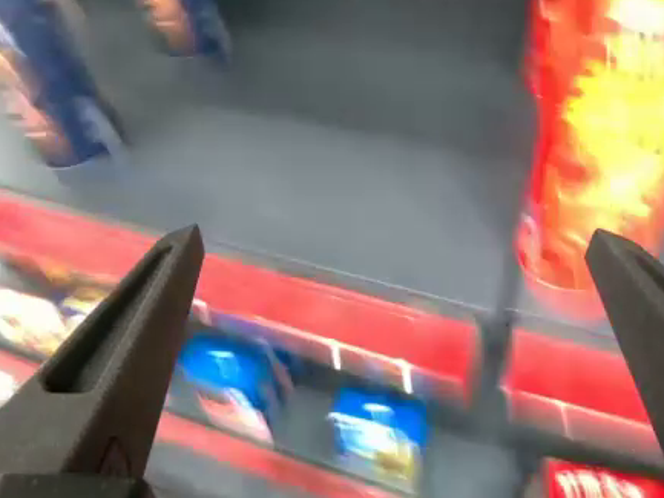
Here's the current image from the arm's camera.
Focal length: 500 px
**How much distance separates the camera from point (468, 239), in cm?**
32.3

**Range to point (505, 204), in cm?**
33.9

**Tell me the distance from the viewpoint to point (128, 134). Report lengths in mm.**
430

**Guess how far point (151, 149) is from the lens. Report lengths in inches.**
16.3

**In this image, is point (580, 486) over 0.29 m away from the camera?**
Yes

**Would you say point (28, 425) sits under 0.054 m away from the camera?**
No

